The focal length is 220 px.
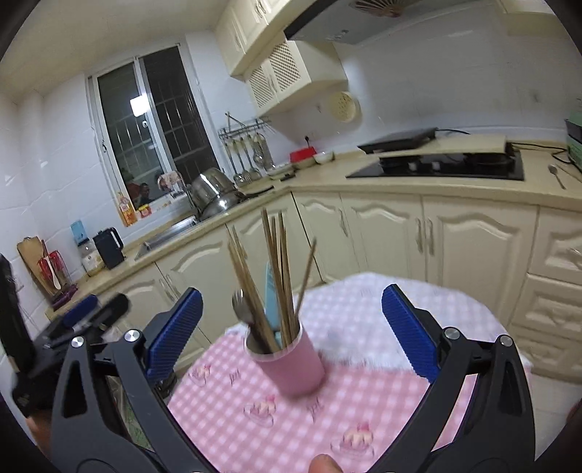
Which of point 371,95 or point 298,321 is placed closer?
point 298,321

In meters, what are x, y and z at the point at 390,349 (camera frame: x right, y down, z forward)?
(0.149, 0.192, 0.281)

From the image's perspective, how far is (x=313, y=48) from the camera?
107.3 cm

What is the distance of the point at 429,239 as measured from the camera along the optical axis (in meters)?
0.70

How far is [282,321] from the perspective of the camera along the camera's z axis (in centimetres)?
28.4

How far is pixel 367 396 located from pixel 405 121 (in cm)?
132.8

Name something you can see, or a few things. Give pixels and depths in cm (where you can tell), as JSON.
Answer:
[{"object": "chopsticks", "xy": [276, 277], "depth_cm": 29.4}, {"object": "blue utensil", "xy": [271, 302], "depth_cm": 29.8}, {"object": "fork", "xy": [242, 309], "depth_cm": 29.4}, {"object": "black cooktop", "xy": [437, 167], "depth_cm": 65.2}, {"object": "desk", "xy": [364, 400], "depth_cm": 22.1}, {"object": "spoon", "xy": [554, 171]}]

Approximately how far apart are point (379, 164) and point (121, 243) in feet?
5.04

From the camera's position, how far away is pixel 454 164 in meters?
0.68

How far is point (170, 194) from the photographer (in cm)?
153.1

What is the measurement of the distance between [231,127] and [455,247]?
1.72 metres

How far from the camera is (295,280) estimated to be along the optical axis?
145.8 centimetres

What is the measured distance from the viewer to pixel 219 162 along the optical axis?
5.729 feet

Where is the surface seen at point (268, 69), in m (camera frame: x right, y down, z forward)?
(-0.180, -1.115, 1.334)

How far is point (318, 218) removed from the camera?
1.25m

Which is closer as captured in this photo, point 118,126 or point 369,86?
point 369,86

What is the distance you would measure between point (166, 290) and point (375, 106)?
5.321ft

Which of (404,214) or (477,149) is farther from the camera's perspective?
(404,214)
